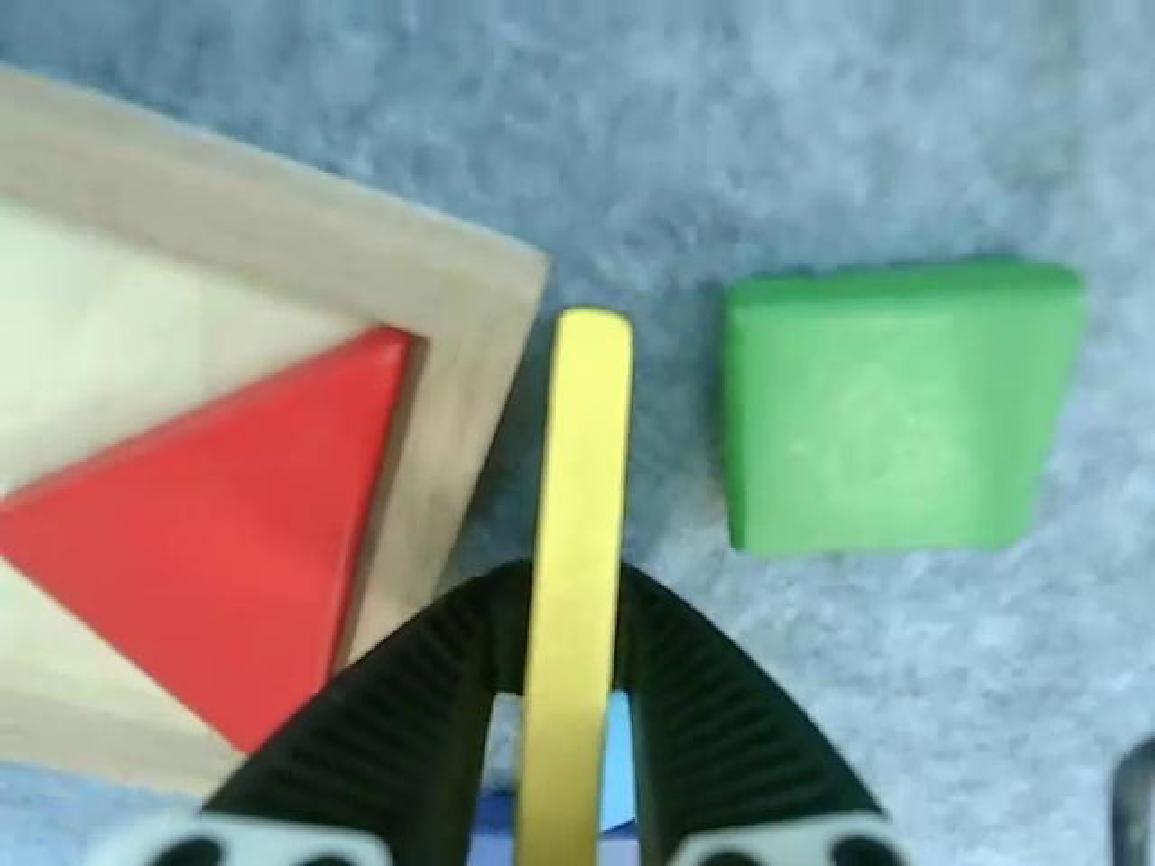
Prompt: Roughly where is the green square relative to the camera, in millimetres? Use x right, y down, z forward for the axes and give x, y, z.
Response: (33, -4, 89)

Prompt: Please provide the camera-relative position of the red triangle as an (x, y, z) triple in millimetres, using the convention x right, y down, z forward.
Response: (-53, 14, 109)

